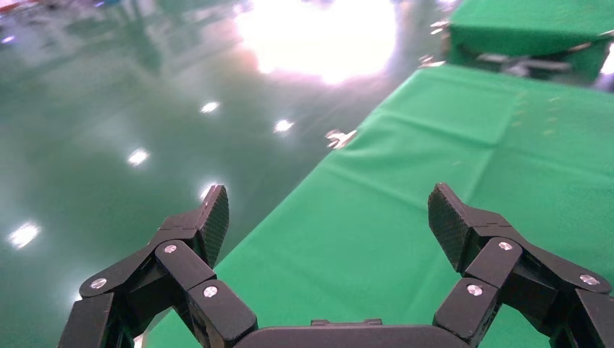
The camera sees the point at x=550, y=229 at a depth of 58 centimetres.
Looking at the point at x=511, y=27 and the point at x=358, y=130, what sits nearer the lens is the point at x=358, y=130.
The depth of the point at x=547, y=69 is 124 centimetres.
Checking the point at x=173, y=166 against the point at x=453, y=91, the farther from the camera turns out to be the point at x=453, y=91.
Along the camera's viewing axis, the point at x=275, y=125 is 88 centimetres out.
